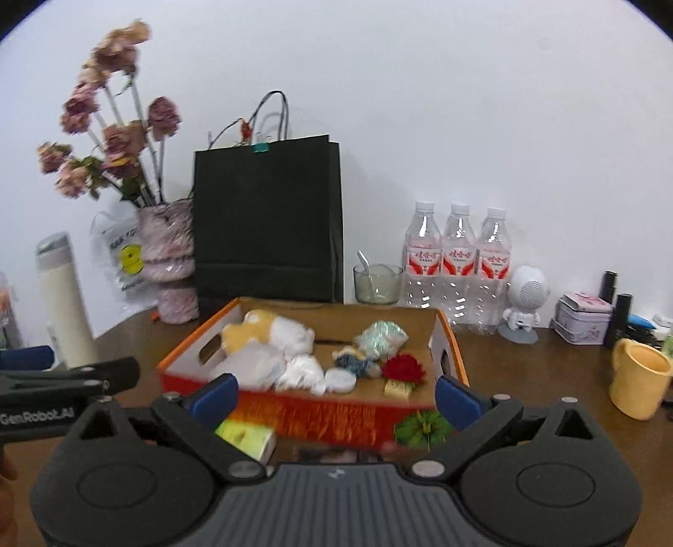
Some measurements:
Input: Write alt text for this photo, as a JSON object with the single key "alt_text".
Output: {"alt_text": "A black robot gripper in front of a dark table with an open box of assorted items, a black paper bag, a vase of flowers and three water bottles against a white wall."}
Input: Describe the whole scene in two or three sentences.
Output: A dark brown table stands against a plain white wall, with an open box of mixed small items in the middle. Behind and around the box are a vase of faded pink flowers, a large black paper bag, a glass, three clear bottles, a small white device and a yellow mug. Black gripper parts with blue pads fill the bottom of the view.
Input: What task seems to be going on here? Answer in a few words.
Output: Sorting items in a box
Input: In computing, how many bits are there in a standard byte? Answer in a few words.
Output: Eight bits
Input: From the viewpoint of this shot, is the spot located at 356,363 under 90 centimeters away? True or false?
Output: true
